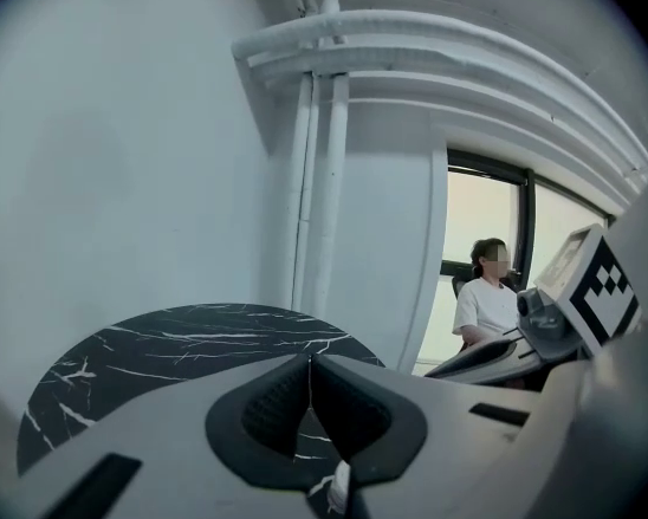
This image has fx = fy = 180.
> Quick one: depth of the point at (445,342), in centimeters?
126
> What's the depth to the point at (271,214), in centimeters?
118
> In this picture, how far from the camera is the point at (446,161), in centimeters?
94
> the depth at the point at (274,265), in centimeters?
121
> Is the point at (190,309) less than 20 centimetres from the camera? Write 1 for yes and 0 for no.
0
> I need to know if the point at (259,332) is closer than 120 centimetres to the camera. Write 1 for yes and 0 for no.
1
